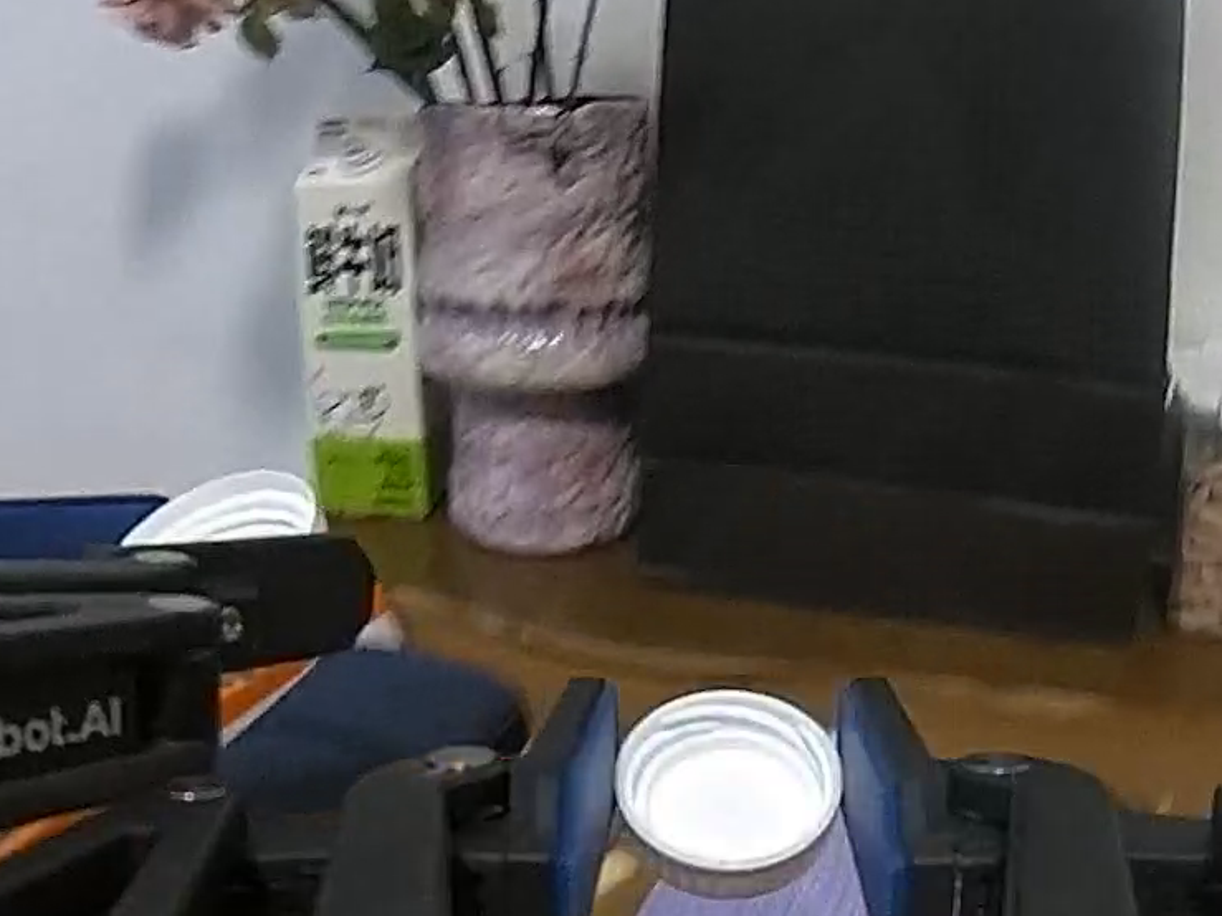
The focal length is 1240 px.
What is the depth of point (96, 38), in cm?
84.3
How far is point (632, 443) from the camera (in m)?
0.703
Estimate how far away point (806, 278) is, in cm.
59.6
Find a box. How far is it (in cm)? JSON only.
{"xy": [354, 197], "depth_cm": 68.2}
